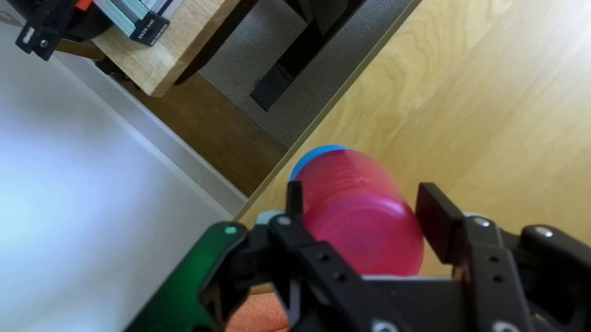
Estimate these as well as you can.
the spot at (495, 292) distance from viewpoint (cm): 8.1
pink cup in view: yes
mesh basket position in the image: no mesh basket visible
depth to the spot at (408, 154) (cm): 34.5
